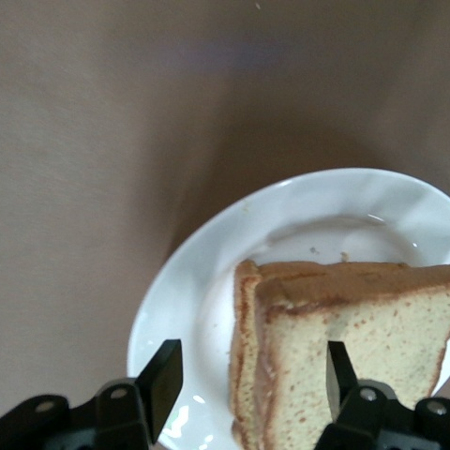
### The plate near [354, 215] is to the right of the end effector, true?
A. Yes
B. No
A

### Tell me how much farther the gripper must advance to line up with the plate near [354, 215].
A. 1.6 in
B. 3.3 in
A

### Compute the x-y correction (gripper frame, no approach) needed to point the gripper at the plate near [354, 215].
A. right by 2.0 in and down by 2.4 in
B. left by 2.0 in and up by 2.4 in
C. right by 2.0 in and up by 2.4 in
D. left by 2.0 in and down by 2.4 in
C

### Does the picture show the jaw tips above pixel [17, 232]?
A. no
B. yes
A

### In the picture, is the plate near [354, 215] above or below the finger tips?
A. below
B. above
B

